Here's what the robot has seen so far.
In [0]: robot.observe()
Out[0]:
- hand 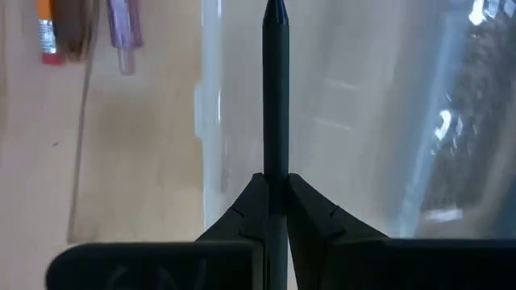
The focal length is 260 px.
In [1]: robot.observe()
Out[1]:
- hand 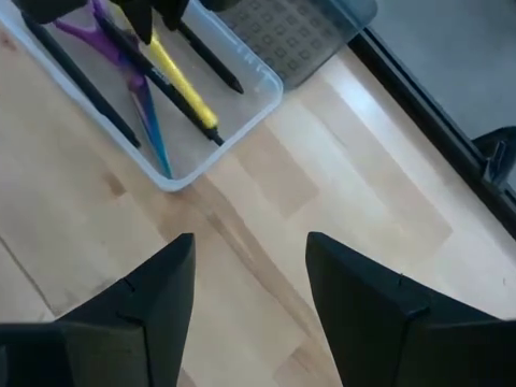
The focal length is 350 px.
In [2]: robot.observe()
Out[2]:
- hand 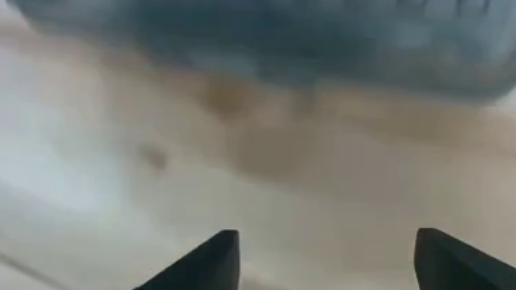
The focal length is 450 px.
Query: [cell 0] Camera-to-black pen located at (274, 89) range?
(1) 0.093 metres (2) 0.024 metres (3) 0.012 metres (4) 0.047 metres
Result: 1
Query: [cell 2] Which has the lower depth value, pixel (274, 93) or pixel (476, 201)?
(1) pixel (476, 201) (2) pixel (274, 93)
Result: 1
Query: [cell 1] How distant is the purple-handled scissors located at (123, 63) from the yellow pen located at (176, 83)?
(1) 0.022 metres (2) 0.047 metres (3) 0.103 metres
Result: 2
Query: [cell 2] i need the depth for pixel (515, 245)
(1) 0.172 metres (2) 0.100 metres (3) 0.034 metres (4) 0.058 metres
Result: 1
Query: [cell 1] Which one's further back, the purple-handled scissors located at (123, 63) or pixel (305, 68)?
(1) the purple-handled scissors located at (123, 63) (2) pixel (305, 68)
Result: 2
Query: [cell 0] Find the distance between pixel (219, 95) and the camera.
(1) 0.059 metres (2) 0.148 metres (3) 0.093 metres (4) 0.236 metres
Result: 2
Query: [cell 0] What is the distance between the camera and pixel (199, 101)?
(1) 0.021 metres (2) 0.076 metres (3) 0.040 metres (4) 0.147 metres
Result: 4
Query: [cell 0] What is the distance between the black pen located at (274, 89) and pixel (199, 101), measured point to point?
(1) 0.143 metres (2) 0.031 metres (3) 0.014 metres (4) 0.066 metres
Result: 4
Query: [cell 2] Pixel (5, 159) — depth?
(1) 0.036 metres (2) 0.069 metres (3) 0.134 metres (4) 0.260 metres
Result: 4
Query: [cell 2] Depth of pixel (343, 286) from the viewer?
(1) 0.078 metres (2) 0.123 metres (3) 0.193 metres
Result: 3
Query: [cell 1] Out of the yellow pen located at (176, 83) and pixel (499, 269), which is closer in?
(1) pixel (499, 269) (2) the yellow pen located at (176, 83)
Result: 2
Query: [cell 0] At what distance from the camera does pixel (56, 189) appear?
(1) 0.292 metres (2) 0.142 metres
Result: 2
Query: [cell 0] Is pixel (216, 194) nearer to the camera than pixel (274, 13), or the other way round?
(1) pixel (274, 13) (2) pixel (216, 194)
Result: 1
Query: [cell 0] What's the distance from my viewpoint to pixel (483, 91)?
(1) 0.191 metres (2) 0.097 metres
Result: 1
